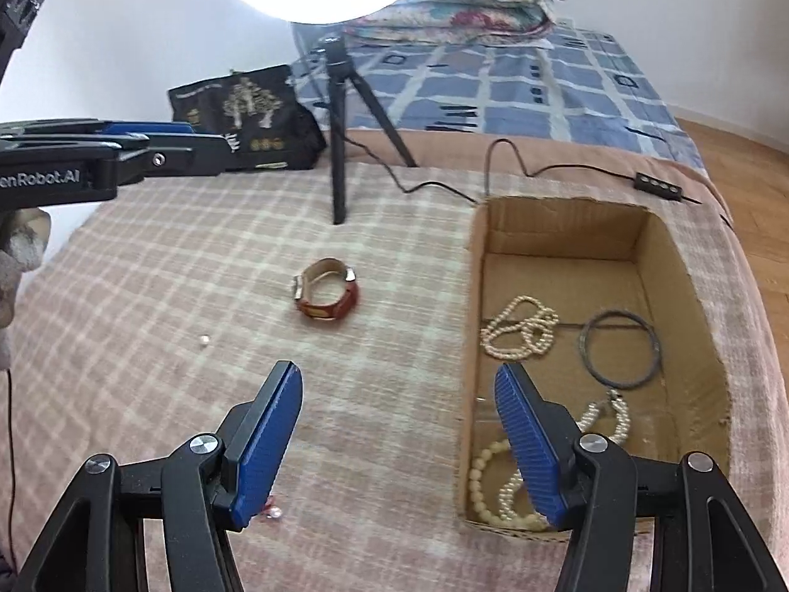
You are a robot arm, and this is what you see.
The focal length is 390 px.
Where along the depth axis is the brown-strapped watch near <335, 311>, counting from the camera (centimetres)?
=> approximately 32.2 cm
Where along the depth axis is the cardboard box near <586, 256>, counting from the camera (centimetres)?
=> approximately 33.5 cm
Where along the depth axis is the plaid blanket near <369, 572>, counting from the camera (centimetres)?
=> approximately 18.6 cm
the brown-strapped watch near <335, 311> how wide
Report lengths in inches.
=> approximately 2.3 in
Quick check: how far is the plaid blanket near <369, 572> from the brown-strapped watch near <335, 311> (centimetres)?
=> approximately 20.8 cm
